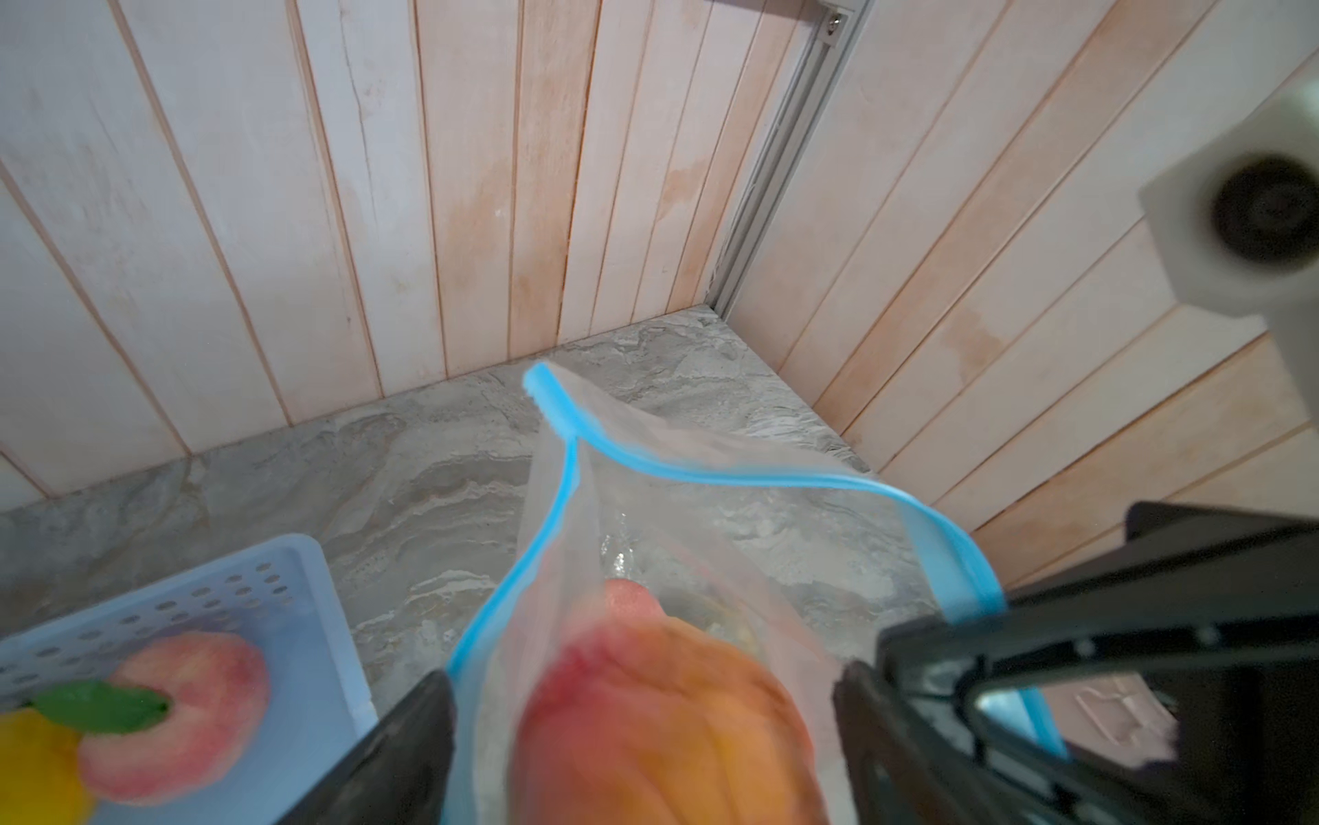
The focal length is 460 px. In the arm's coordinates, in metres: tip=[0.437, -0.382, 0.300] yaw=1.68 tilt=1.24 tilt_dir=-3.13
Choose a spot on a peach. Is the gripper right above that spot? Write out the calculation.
Peach: at (148, 766)
Where the gripper would land: (530, 821)
Error right in the picture ≈ -0.187 m
Error up in the picture ≈ 0.011 m
Picture right, in the arm's axes = (cos(yaw), sin(yaw)) = (cos(1.68), sin(1.68)) = (-0.109, 0.994)
Picture up, in the arm's axes = (-sin(yaw), cos(yaw)) = (-0.994, -0.109)
Move = error right × picture right + error up × picture up = -0.187 × (-0.109, 0.994) + 0.011 × (-0.994, -0.109) = (0.009, -0.187) m
Target = tip + move = (0.437, -0.382) + (0.009, -0.187) = (0.446, -0.569) m
Length of the move = √(0.009² + (-0.187)²) = 0.187 m
Lined up (within 0.02 m)? 0.187 ≥ 0.02, so no
